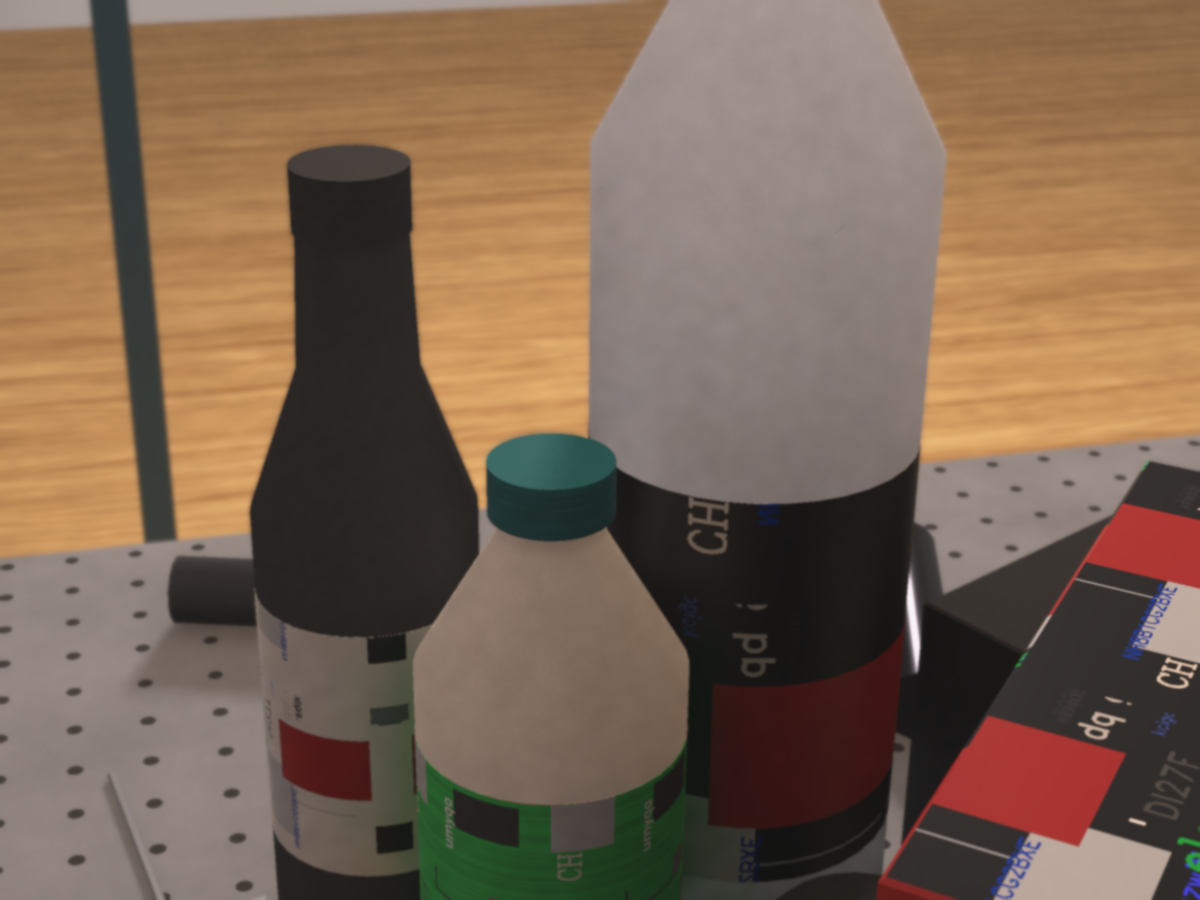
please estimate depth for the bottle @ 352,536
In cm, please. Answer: About 49.2 centimetres
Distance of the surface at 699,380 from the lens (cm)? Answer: About 47.4 centimetres
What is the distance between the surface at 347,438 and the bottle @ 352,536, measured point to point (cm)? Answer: About 2.5 centimetres
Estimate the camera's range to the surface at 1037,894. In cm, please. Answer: About 27.4 centimetres
